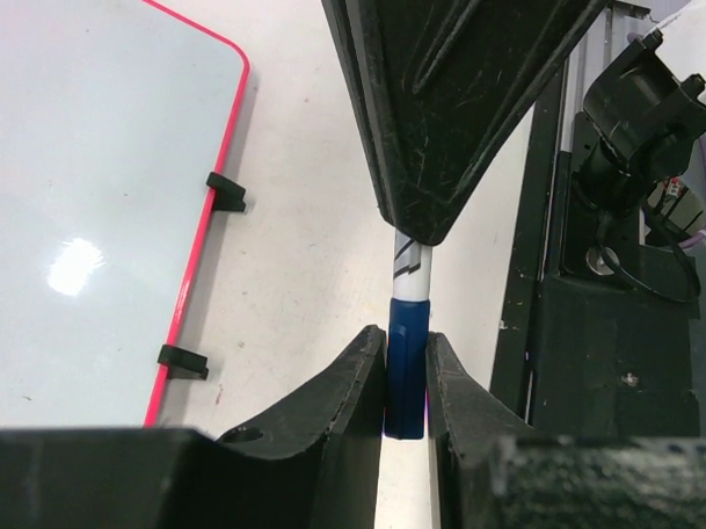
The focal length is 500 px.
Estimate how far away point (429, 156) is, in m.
0.12
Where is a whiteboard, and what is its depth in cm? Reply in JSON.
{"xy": [87, 89], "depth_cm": 46.5}
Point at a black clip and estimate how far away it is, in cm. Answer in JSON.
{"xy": [183, 362], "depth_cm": 33.8}
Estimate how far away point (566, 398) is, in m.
0.39
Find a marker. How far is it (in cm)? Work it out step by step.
Pixel: (412, 254)
Opposite edges: (403, 437), (413, 240)
Span in the image = sqrt((413 - 403)^2 + (437 - 240)^2) = 197 px
Real span: about 5.2 cm
Distance = focal length * real span / span in the image = 500 * 5.2 / 197 = 13.2 cm
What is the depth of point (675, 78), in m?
0.34
